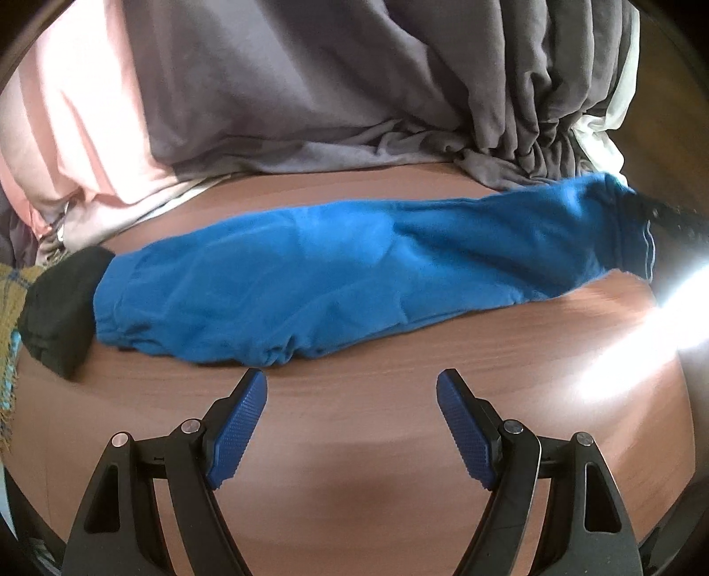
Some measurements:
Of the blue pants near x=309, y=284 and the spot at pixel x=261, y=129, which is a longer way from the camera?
the spot at pixel x=261, y=129
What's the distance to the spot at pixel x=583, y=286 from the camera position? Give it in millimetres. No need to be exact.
roughly 246 millimetres
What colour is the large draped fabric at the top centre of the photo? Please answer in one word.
Grey
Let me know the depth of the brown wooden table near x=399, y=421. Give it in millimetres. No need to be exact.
roughly 191 millimetres
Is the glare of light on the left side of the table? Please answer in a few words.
No, it is on the right side.
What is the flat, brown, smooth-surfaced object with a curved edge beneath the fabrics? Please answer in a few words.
A brown table.
